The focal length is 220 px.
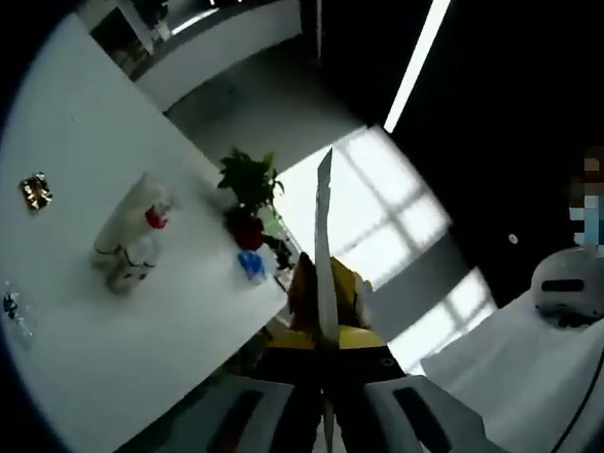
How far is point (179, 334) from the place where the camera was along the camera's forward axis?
0.32m

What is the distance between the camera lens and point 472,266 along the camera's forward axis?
89.86 inches

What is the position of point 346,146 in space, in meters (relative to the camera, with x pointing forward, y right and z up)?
(2.564, 0.540, 1.002)

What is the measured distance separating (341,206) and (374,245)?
0.59 meters

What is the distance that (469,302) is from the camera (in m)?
2.20

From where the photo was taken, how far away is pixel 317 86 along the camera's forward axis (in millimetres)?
2677

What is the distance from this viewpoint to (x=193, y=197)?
81.7 cm

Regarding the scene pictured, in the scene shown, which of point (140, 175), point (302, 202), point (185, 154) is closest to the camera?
point (140, 175)

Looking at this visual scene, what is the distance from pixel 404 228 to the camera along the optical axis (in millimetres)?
2424

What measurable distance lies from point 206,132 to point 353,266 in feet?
8.54

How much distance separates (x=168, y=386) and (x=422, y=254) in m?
2.72

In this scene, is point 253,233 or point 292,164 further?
point 292,164

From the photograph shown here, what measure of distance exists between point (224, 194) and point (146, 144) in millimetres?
593

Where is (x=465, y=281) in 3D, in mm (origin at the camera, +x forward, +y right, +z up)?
(2258, 2185, -734)

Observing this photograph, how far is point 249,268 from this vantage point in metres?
0.86

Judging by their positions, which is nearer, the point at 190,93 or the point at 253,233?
the point at 253,233

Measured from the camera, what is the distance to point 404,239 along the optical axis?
2.40 m

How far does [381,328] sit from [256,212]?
2.03m

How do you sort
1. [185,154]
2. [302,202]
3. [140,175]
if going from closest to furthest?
[140,175]
[185,154]
[302,202]

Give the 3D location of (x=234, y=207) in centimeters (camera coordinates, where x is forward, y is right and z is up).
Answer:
(114.3, -36.9, 10.4)

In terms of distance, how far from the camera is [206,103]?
104.28 inches

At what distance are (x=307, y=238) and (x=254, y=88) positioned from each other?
90.37 inches

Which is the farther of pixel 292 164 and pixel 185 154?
pixel 292 164
